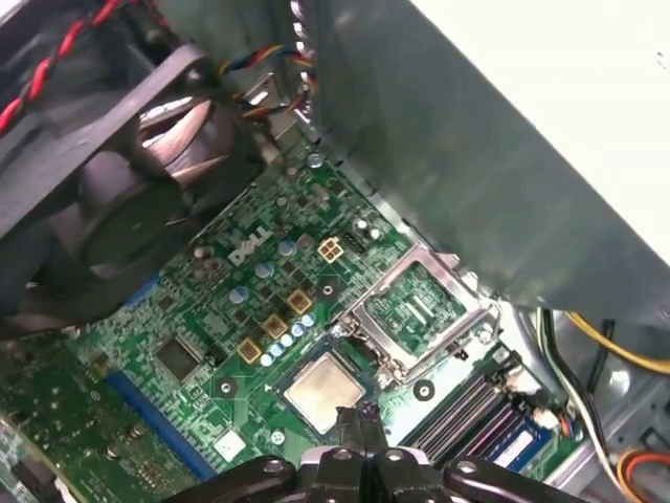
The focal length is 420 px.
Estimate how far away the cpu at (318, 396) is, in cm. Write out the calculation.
Real size ~ 3.4 cm
Edges: (301, 414), (346, 369)
Apparent size = sqrt((346 - 301)**2 + (414 - 369)**2) = 64 px
Depth = focal length * real size / apparent size = 420 * 3.4 / 64 = 22.3 cm
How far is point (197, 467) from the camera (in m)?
0.21
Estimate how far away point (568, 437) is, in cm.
21.0
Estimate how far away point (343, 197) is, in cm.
22.6
